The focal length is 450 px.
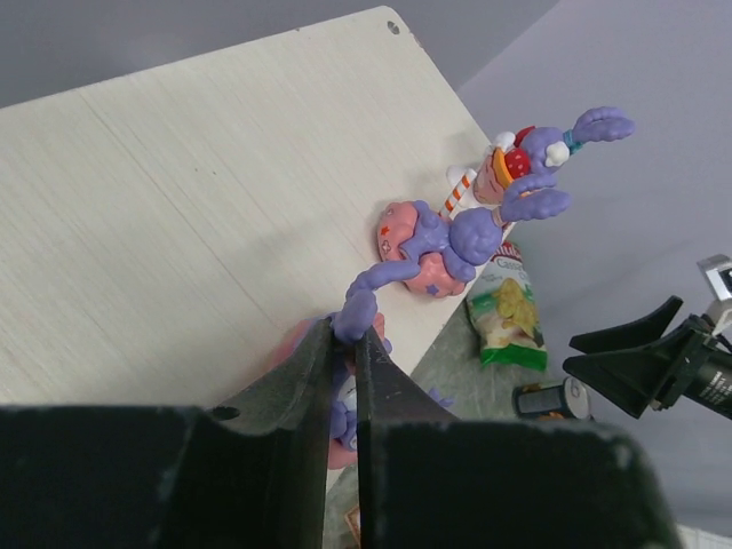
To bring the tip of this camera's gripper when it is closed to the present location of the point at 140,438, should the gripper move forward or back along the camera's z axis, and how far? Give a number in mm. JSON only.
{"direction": "back", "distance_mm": 117}

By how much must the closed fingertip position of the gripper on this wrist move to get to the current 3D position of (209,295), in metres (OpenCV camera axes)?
(-0.060, -0.010, 0.041)

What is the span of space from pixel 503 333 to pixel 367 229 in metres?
0.548

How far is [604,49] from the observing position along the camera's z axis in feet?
2.321

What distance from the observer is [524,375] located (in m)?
0.857

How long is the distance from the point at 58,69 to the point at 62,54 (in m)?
0.021

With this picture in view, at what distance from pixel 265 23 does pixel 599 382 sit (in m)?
0.519

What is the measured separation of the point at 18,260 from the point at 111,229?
32 millimetres

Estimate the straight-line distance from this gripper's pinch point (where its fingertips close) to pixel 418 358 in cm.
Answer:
10.7

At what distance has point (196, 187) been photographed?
0.203m

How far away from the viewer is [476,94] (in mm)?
873

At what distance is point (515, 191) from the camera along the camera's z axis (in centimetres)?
22.8

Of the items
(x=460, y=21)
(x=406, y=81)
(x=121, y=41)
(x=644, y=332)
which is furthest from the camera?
(x=460, y=21)

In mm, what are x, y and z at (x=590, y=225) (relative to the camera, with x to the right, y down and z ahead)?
(413, -94, 812)

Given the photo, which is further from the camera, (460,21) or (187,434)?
(460,21)

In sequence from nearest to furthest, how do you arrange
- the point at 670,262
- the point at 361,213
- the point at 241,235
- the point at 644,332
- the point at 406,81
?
the point at 241,235, the point at 361,213, the point at 406,81, the point at 644,332, the point at 670,262

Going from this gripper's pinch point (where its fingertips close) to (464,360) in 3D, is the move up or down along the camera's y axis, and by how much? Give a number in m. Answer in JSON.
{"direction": "down", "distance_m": 0.127}

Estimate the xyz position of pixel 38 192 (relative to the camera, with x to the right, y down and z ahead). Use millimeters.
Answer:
(-121, -31, 164)

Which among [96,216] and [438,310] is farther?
[438,310]

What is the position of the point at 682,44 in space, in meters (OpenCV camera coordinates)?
(0.461, -0.338, 0.642)

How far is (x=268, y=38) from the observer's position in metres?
0.262

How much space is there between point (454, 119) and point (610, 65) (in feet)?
1.721

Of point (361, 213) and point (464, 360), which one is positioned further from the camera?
point (464, 360)

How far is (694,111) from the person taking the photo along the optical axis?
65.9 centimetres

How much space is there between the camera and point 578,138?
10.53 inches

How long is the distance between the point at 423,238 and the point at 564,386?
24.20 inches

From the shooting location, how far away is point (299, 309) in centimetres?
21.3
